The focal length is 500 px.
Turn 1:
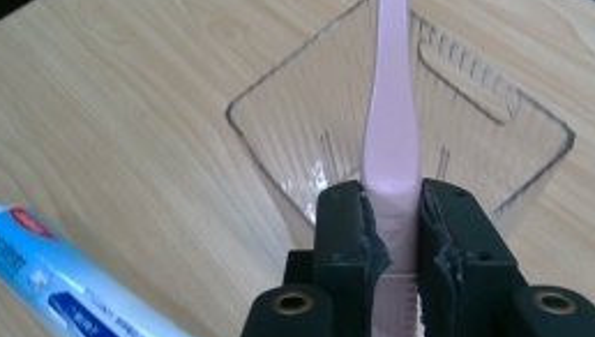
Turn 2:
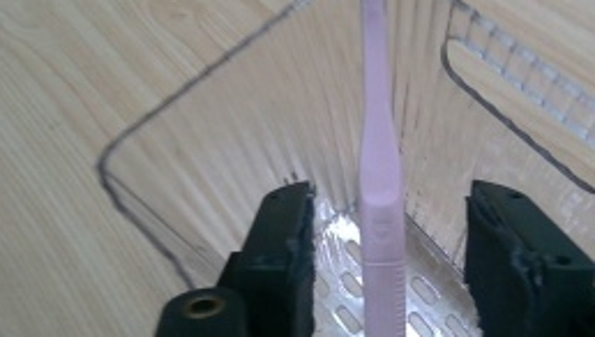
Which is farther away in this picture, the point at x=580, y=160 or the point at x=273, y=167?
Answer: the point at x=273, y=167
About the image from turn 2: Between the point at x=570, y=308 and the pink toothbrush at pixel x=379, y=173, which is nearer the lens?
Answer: the point at x=570, y=308
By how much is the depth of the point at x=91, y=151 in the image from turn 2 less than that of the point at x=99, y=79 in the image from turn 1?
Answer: 13.3 centimeters
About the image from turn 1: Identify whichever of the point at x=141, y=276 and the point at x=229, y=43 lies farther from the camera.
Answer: the point at x=229, y=43
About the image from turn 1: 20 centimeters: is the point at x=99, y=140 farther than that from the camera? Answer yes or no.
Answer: yes
